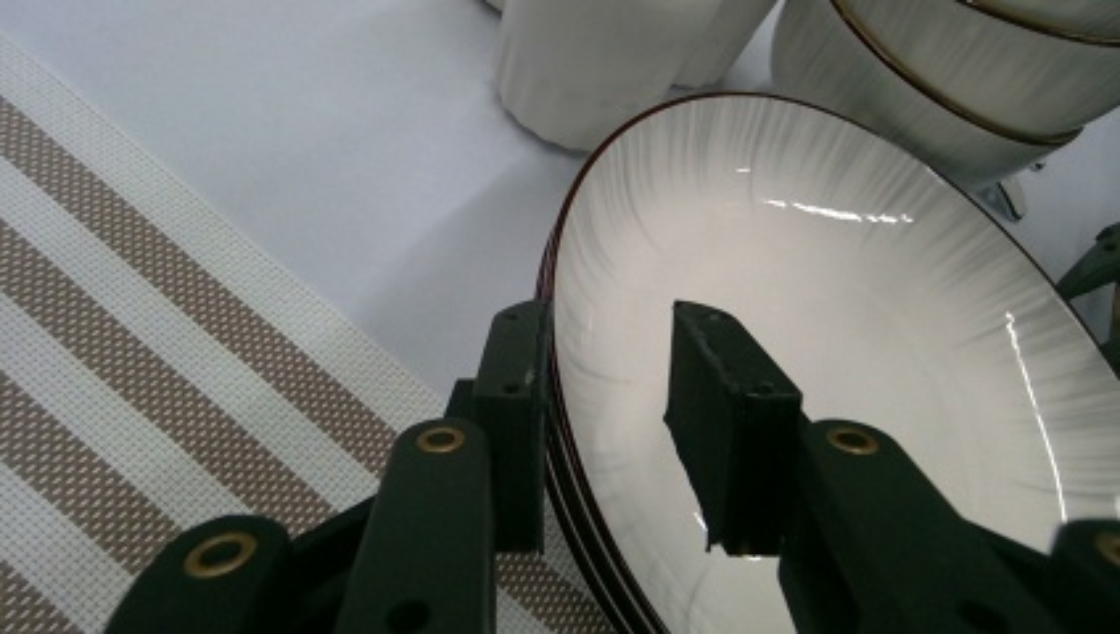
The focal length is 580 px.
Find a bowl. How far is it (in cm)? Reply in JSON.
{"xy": [833, 70], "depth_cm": 19.4}
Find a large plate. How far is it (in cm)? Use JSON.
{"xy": [748, 210], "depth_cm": 18.4}
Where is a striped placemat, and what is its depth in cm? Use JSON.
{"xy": [204, 402], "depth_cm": 13.5}
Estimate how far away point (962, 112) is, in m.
0.177
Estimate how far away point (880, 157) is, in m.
0.186
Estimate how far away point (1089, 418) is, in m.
0.170
